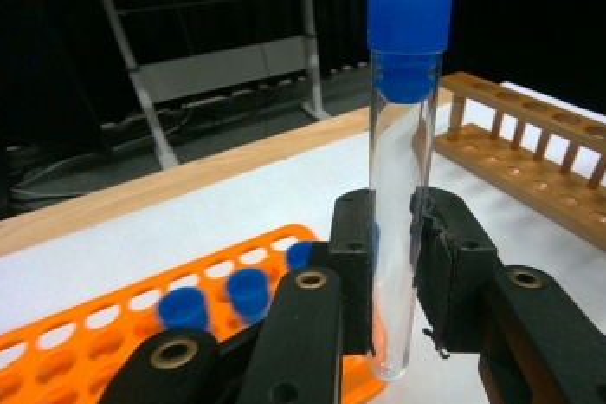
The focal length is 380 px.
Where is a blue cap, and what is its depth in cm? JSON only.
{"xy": [182, 311], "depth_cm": 12.8}
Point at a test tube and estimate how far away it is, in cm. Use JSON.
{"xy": [407, 23], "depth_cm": 5.9}
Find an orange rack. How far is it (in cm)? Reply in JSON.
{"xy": [63, 354], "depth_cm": 19.6}
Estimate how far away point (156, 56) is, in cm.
165.6
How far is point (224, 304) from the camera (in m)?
0.218
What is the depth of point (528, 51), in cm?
109.7
